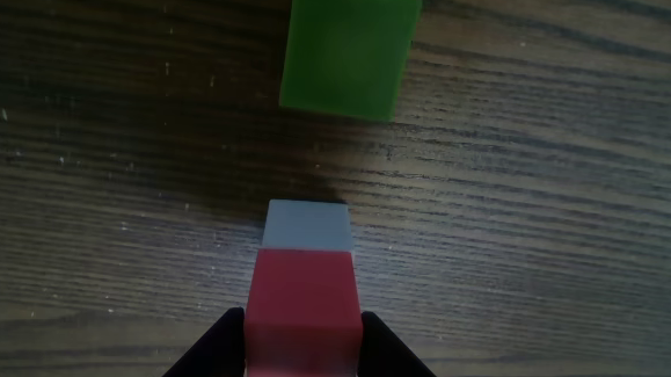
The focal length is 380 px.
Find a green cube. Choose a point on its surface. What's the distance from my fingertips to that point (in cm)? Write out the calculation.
Where the fingertips would meet: pixel (297, 333), depth: about 9.6 cm
Green cube: pixel (352, 23), depth: about 7.6 cm
Forward = object depth - fingertip depth = 7.6 - 9.6 = -2.0 cm
Right of the fingertips: about 1.1 cm
Down from the fingertips: about -7.0 cm
Straight-line distance = sqrt(forward^2 + right^2 + down^2) = sqrt((-2.0)^2 + 1.1^2 + (-7.0)^2) = 7.4 cm
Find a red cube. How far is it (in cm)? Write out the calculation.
Pixel: (303, 313)
Opposite edges: (245, 321), (361, 326)
Span in the image = sqrt((361 - 245)^2 + (326 - 321)^2) = 116 px
Actual span: about 2.5 cm
Distance = focal length * actual span / span in the image = 380 * 2.5 / 116 = 8.2 cm
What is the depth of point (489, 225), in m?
0.127
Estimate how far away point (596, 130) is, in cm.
11.2
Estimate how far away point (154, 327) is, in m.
0.152
